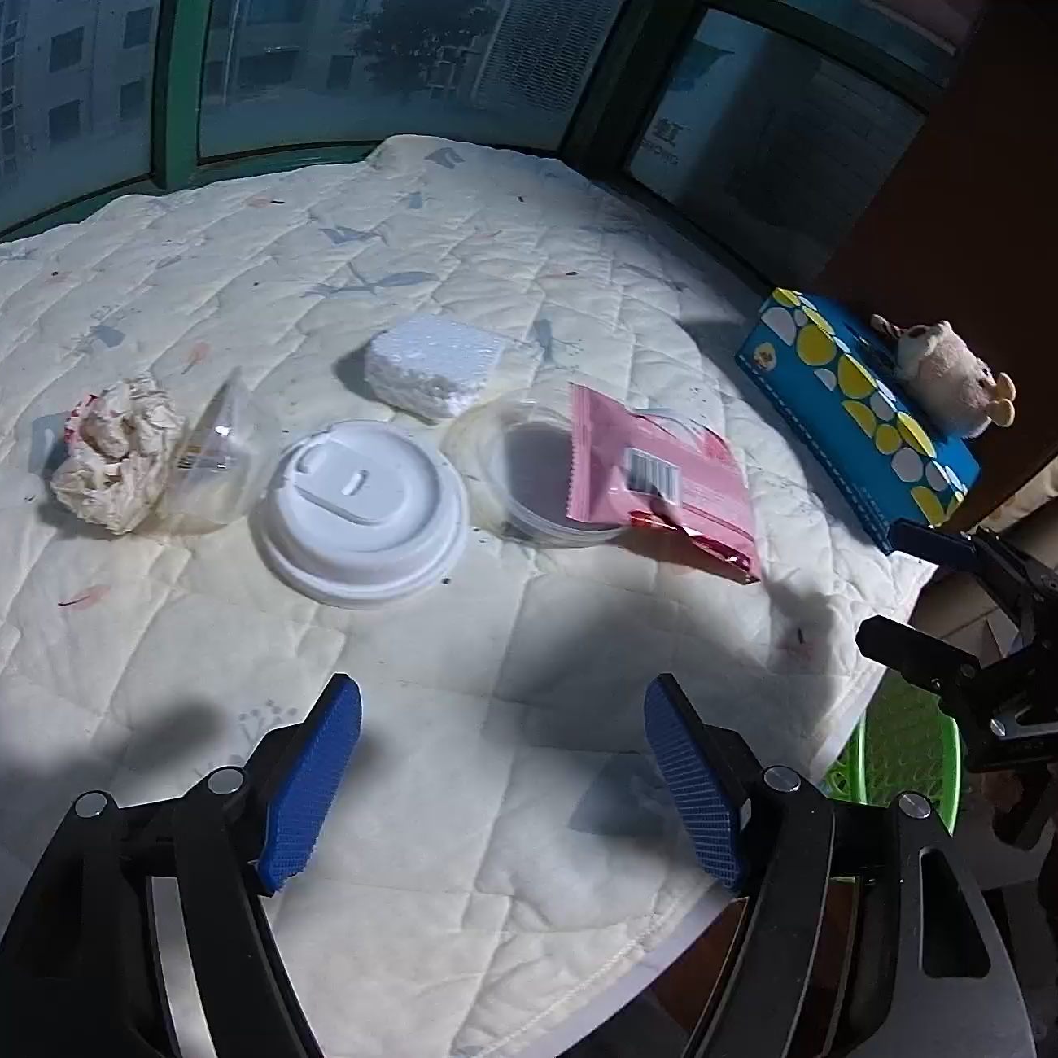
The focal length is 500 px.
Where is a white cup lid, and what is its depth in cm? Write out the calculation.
Pixel: (363, 513)
Opposite edges: (273, 476), (456, 562)
Size in pixels = √((456 − 273)² + (562 − 476)²) = 202 px
Real size ≈ 8.7 cm
Depth = focal length × real size ÷ size in pixels = 500 × 8.7 ÷ 202 = 21.5 cm
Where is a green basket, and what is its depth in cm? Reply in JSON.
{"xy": [900, 766], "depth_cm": 40.1}
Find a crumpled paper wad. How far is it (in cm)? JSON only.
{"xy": [115, 456], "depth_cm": 16.1}
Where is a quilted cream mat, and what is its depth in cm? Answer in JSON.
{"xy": [420, 245], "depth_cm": 35.5}
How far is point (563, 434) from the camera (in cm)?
27.6
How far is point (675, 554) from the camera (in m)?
0.25
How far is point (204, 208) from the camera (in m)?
0.33
